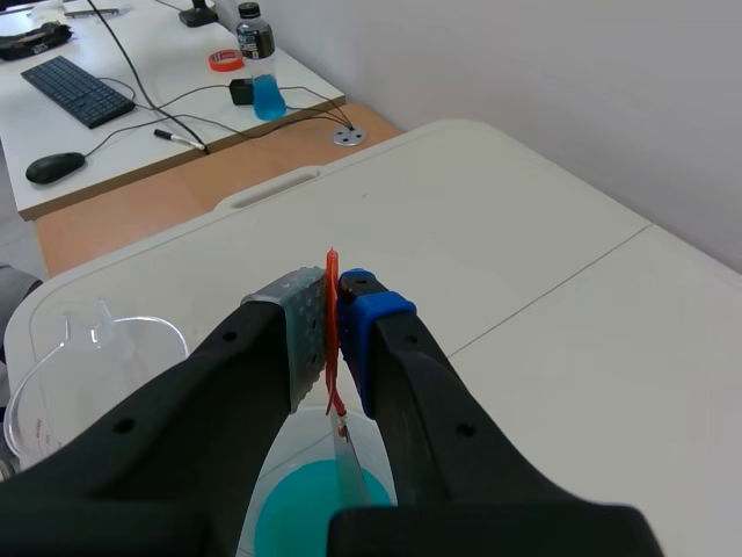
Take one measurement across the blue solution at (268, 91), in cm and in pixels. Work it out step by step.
Real size ≈ 9.1 cm
Opposite edges: (268, 74), (270, 119)
Size in the image = √((270 − 268)² + (119 − 74)²) = 45 px
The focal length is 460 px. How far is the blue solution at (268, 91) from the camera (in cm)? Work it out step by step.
Distance = focal length × real size ÷ size in the image = 460 × 9.1 ÷ 45 = 93.0 cm
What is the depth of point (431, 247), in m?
0.428
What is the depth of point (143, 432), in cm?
6.2
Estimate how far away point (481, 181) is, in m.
0.488
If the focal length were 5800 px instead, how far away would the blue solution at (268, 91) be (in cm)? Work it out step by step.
Distance = focal length × real size ÷ size in the image = 5800 × 9.1 ÷ 45 = 1172.9 cm
